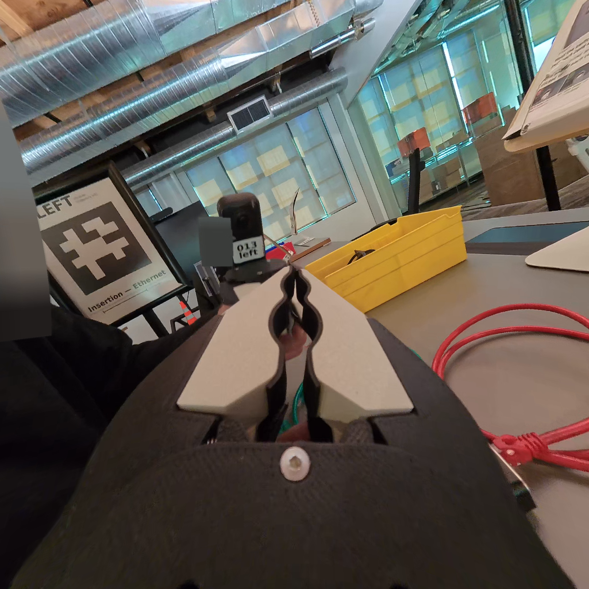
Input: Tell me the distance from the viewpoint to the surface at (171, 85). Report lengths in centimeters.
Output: approx. 268 cm
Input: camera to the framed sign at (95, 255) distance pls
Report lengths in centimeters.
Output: approx. 53 cm
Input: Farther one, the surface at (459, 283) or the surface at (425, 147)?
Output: the surface at (425, 147)
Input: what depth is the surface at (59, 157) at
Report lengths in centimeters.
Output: approx. 277 cm
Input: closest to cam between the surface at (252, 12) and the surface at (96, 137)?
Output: the surface at (252, 12)
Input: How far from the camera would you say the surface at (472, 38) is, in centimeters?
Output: approx. 449 cm
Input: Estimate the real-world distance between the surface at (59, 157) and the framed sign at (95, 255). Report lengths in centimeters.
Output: approx. 345 cm
